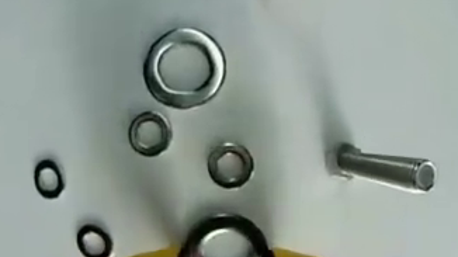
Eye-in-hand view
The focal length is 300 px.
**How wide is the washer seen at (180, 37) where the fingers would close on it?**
Something like 1.4 inches.

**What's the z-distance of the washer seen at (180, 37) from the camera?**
Roughly 5.0 inches.

